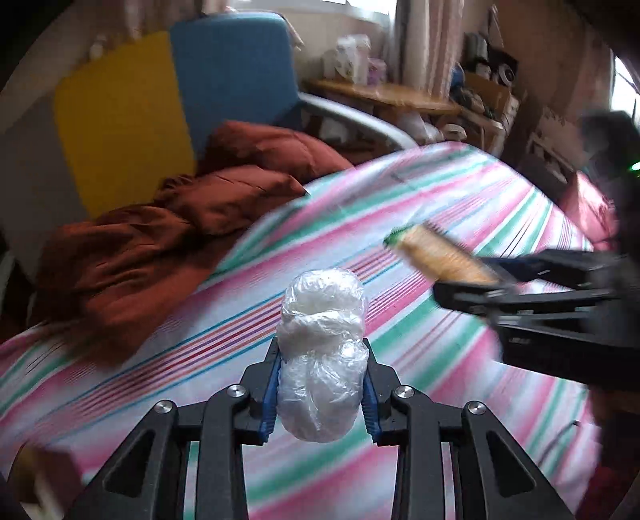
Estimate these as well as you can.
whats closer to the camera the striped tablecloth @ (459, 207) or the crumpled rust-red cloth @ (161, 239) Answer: the crumpled rust-red cloth
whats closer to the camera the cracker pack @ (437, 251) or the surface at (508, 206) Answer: the cracker pack @ (437, 251)
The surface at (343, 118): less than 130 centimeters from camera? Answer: yes
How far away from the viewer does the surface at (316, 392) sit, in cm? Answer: approx. 9.1 centimeters
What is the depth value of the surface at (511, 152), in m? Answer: approx. 1.484 meters
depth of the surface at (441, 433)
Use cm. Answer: approx. 6.0 centimeters
